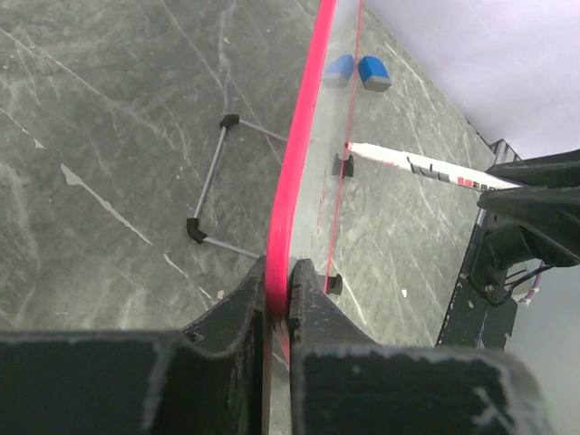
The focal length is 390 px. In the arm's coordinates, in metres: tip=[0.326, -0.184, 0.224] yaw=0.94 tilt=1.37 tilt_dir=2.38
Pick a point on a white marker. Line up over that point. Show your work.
White marker: pixel (437, 169)
Spot straight below the gripper: (153, 338)
Offset right in the image ≈ 0.086 m
Offset up in the image ≈ 0.067 m
Image right, in the arm's axes = (cos(yaw), sin(yaw)) = (cos(0.94), sin(0.94)) = (0.590, 0.808)
Image up, in the arm's axes = (-sin(yaw), cos(yaw)) = (-0.808, 0.590)
Move = offset right * image right + offset up * image up = 0.086 * (0.590, 0.808) + 0.067 * (-0.808, 0.590) = (-0.003, 0.109) m
Goal = tip + move = (0.326, -0.184) + (-0.003, 0.109) = (0.323, -0.075) m
Distance to move = sqrt((-0.003)^2 + 0.109^2) = 0.109 m
Lined up before moving (within 0.02 m)? 0.109 >= 0.02, so no
